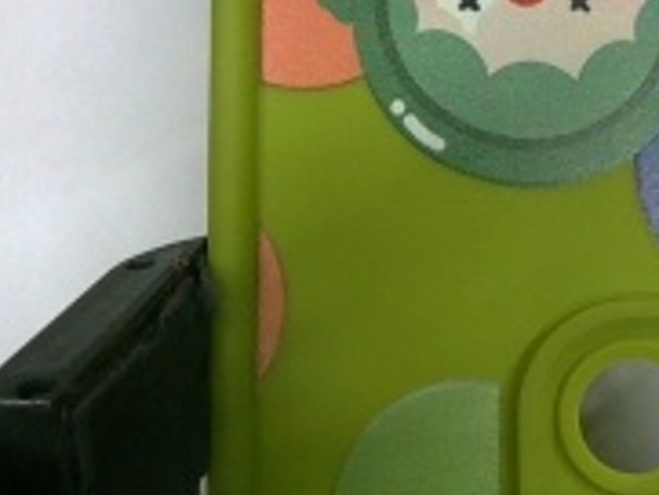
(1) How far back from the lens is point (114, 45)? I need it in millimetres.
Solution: 173
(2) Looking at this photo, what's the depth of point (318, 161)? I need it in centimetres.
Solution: 8.5
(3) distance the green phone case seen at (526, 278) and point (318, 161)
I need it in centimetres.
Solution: 2.5
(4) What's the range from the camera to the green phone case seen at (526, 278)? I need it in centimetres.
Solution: 8.0
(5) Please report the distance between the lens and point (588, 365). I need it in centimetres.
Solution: 7.7
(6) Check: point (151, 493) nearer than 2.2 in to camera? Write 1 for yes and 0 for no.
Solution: 0
